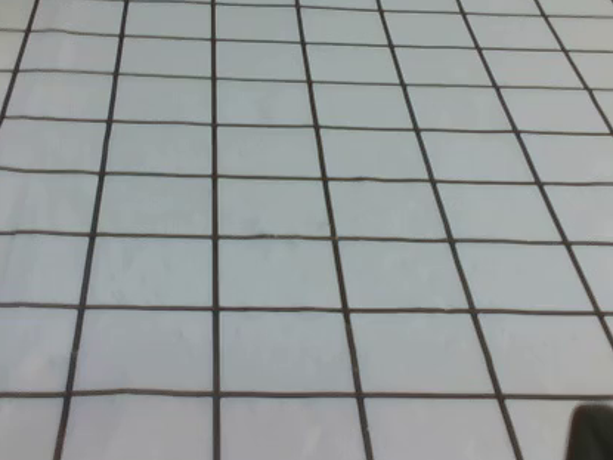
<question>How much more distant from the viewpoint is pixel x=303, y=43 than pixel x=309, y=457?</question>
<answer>198 mm</answer>
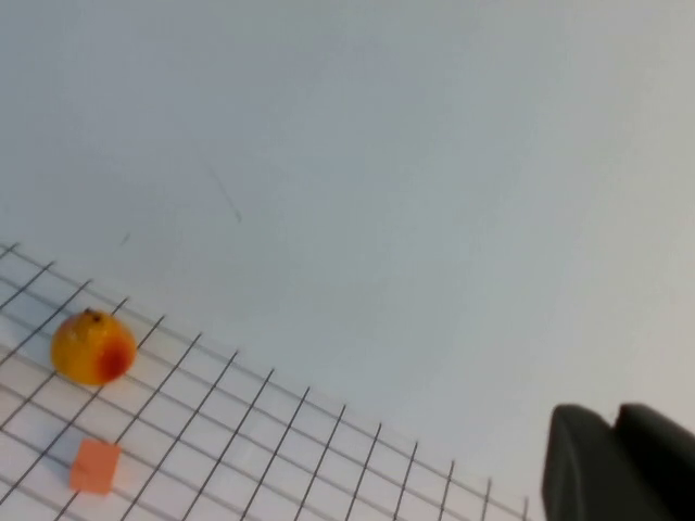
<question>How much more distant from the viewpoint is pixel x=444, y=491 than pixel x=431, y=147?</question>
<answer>196 mm</answer>
